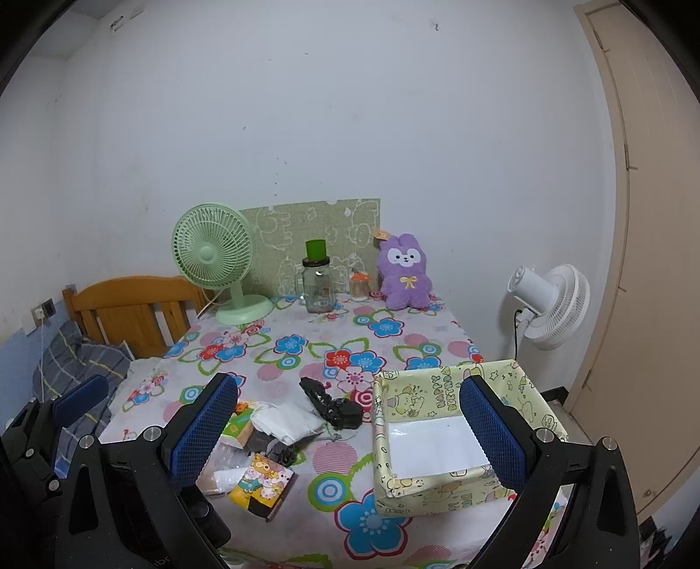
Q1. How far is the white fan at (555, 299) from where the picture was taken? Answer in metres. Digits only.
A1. 0.640

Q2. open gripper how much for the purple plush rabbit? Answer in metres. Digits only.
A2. 0.120

